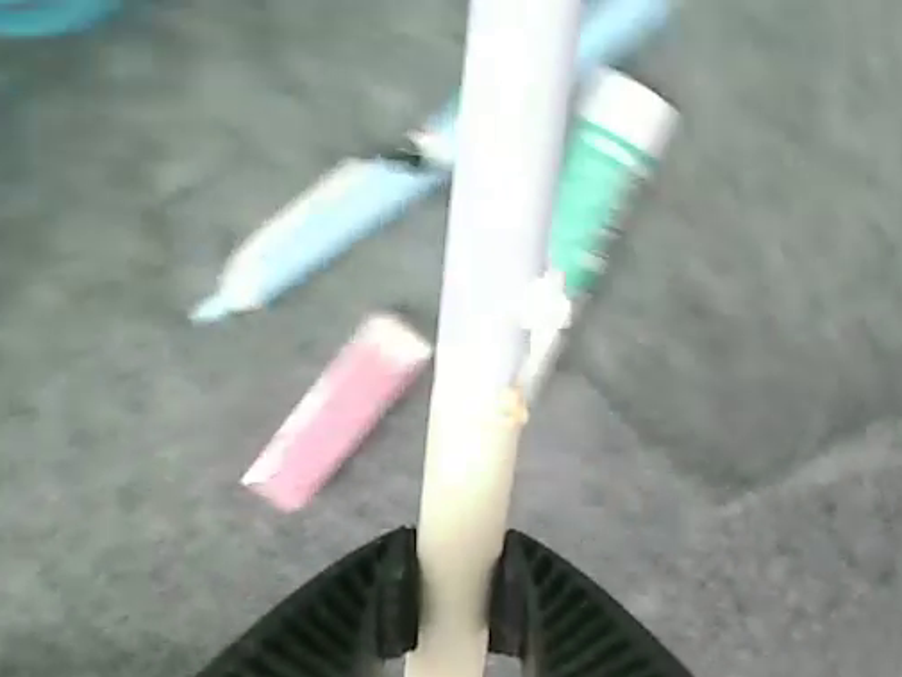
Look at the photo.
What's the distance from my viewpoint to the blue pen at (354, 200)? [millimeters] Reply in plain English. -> The blue pen at (354, 200) sits 207mm from the camera.
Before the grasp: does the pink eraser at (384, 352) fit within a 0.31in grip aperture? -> No
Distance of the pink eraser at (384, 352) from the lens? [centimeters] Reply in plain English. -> The estimated depth of the pink eraser at (384, 352) from the camera is 20.8cm.
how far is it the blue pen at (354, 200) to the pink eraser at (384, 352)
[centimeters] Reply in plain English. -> A string stretched from the blue pen at (354, 200) to the pink eraser at (384, 352) would measure 4.0cm.
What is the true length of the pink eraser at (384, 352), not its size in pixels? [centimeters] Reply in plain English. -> The overall length of the pink eraser at (384, 352) works out to 6.0cm.
